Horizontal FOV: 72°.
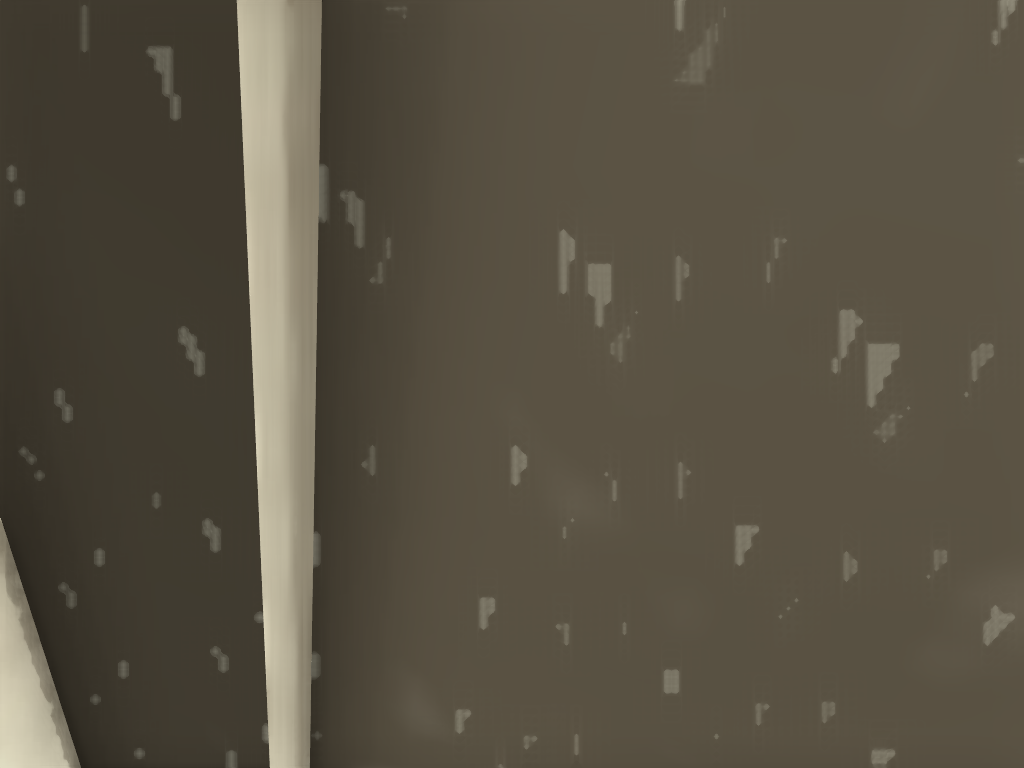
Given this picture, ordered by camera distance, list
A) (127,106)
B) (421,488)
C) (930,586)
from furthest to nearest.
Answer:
1. (421,488)
2. (930,586)
3. (127,106)

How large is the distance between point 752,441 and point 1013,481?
38mm

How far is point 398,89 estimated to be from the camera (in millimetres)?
106

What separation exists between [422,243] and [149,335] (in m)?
0.049

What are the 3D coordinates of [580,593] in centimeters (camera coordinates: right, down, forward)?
(1.4, 4.4, 14.7)

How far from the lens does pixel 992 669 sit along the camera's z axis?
125 millimetres

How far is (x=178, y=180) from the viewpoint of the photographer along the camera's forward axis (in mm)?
102

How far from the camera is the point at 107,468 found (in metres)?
0.142

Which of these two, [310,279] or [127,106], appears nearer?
[127,106]

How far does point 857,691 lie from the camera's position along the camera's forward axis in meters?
0.137

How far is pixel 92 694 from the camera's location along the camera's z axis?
196 mm

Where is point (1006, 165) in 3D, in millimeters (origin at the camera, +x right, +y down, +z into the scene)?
(62, -27, 87)

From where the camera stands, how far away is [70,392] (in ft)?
0.438

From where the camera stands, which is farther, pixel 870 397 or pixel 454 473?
pixel 454 473

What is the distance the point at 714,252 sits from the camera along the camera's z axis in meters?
0.104

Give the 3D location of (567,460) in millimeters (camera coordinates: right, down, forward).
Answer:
(10, 14, 131)

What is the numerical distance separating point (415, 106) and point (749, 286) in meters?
0.057

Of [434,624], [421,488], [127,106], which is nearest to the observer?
[127,106]

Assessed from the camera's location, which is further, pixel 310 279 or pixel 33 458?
pixel 33 458

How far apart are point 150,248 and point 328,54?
41 mm

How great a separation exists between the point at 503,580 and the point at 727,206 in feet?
0.300

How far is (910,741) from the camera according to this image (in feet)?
0.455
